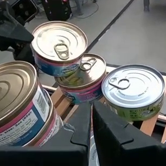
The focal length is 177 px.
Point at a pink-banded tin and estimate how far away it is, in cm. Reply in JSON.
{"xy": [81, 78], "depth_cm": 26.6}
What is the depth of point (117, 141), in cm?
6.2
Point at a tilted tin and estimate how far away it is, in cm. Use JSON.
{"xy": [59, 45], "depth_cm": 25.5}
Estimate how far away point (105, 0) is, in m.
3.75
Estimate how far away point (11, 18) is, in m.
0.26
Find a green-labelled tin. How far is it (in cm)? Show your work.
Location: (132, 92)
Endpoints: (105, 99), (165, 86)
Size in pixels = √((165 - 105)² + (99 - 86)²) = 61 px
Actual size ≈ 8.0 cm
Distance = focal length · actual size / size in pixels = 177 · 8.0 / 61 = 23.2 cm
